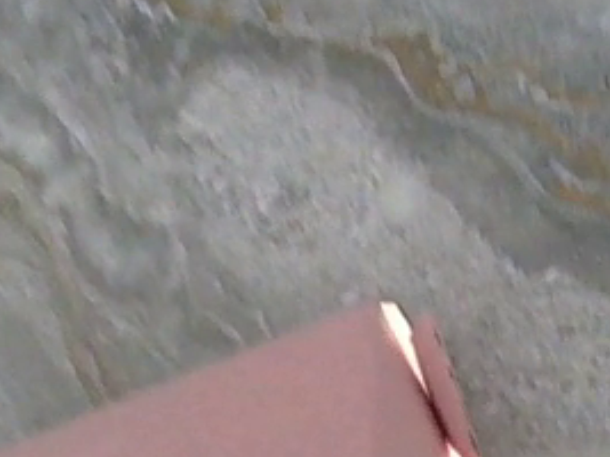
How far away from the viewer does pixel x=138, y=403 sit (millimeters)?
About 221 mm.

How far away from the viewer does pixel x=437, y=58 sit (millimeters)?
About 219 mm.

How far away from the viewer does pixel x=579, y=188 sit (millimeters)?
About 202 mm.

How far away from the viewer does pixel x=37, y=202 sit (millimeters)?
About 250 mm.

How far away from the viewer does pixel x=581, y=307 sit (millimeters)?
About 197 mm.

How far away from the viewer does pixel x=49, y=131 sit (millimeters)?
About 253 mm.

